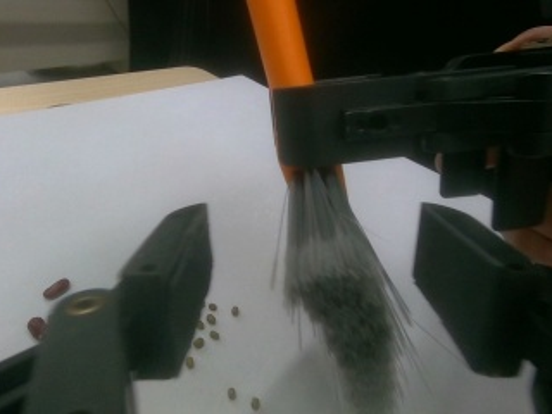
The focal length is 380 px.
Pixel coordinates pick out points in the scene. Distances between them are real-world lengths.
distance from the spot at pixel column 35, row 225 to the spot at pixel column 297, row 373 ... 189 mm
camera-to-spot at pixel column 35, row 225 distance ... 242 mm
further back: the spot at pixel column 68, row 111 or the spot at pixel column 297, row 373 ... The spot at pixel column 68, row 111
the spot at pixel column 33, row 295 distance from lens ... 202 mm
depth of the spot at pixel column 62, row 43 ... 1334 mm
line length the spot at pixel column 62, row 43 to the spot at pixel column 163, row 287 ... 1584 mm
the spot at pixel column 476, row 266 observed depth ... 76 mm
